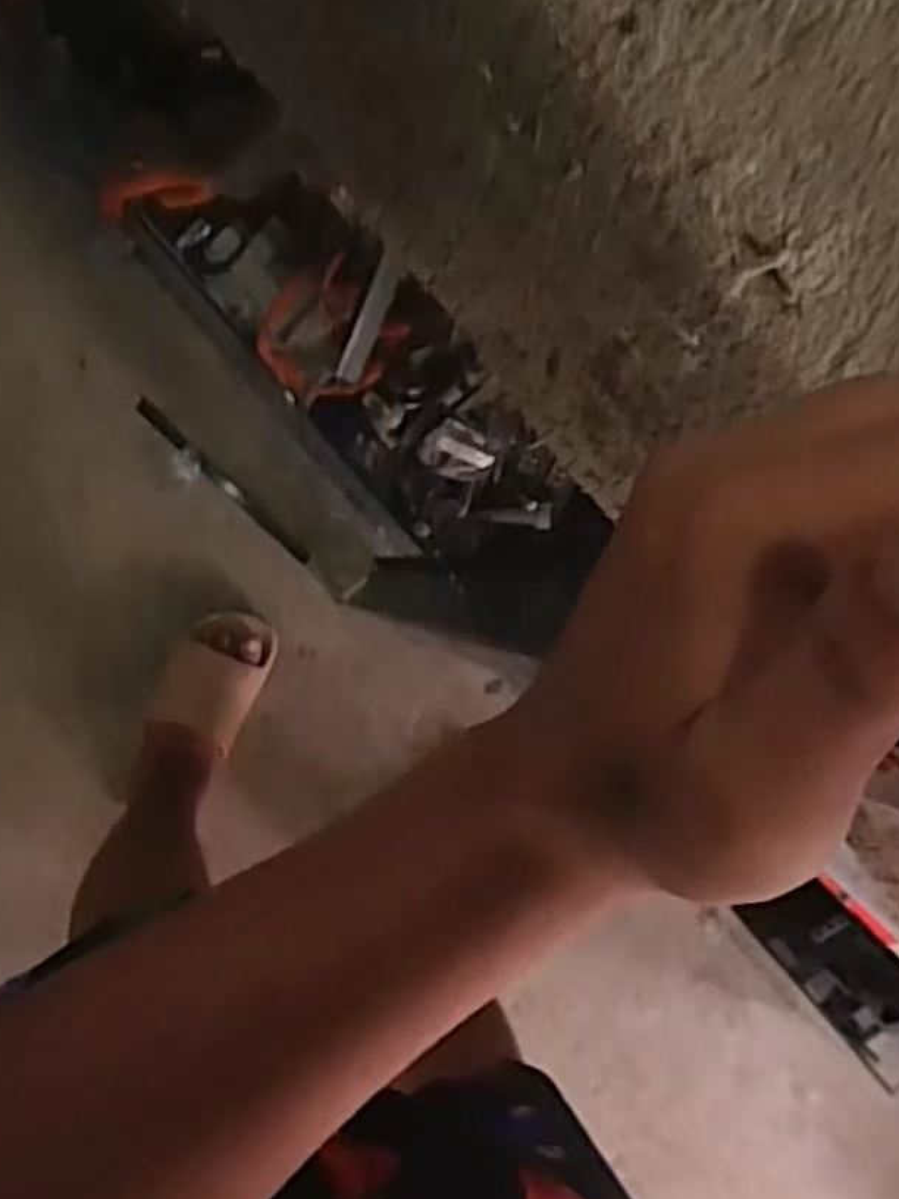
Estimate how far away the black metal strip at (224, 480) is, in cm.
116.0
